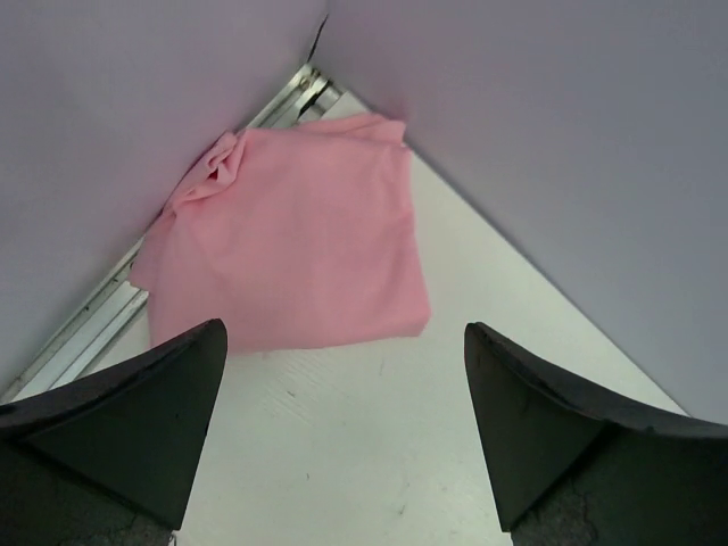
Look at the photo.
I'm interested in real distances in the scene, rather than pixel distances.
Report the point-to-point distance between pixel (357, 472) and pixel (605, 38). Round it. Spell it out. Thirty-eight centimetres.
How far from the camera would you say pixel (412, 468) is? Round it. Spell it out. Forty-three centimetres.
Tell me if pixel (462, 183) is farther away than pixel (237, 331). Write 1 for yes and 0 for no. 1
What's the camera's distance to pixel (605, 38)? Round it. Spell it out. Twenty-four centimetres.
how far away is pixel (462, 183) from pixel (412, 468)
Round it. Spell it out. Twenty-eight centimetres.
